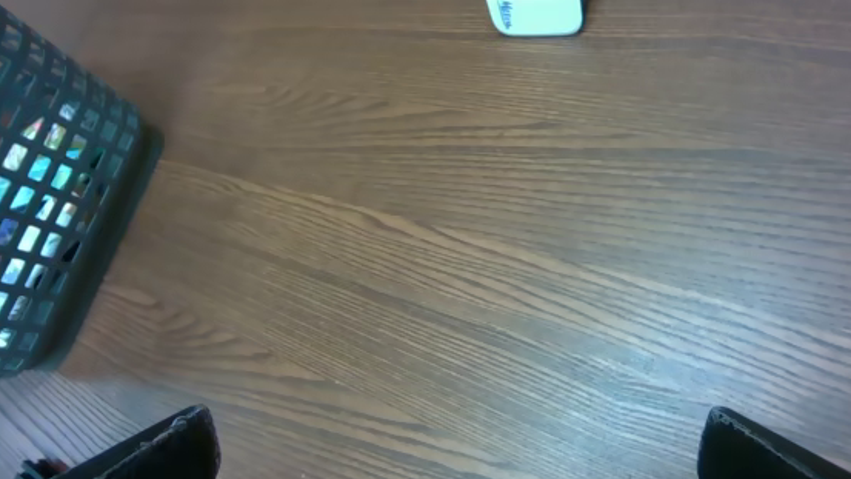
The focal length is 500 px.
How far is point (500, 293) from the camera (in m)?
0.420
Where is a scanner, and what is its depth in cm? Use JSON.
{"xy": [536, 3], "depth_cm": 45.3}
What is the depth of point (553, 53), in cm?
47.9
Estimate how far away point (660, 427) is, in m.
0.346
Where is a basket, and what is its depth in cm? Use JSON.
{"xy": [45, 207], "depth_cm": 53.6}
